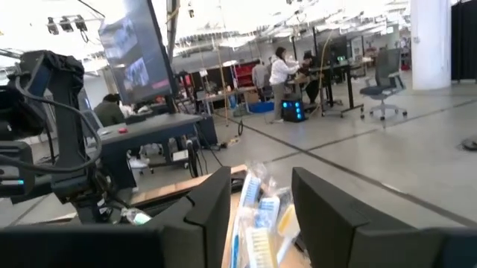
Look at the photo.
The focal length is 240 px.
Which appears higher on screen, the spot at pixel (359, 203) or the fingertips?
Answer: the fingertips
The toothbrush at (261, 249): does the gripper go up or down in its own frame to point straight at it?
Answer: down
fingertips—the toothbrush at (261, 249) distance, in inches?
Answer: 2.9 inches
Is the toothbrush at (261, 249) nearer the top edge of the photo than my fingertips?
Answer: no
